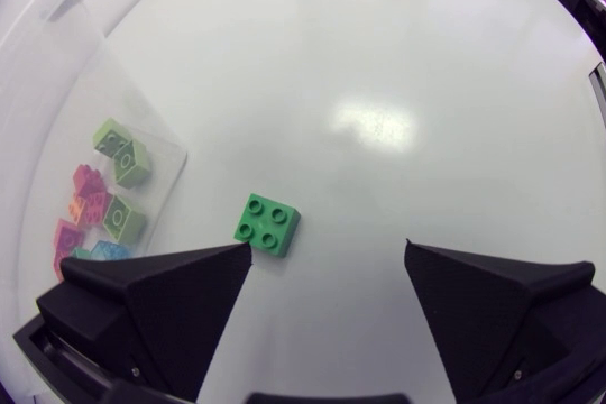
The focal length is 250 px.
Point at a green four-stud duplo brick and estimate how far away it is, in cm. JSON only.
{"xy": [268, 225], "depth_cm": 15.1}
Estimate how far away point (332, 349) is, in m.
0.140
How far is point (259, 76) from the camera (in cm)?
21.3
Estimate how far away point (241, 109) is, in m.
0.203
